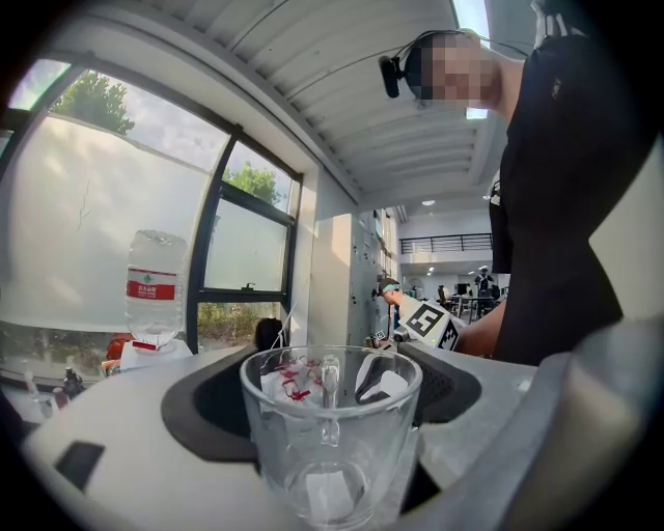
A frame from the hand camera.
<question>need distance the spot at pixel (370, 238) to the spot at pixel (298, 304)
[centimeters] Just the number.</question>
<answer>108</answer>
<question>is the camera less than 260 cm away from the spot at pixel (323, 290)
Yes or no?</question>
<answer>yes</answer>
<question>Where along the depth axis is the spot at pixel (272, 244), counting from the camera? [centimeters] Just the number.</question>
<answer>149</answer>
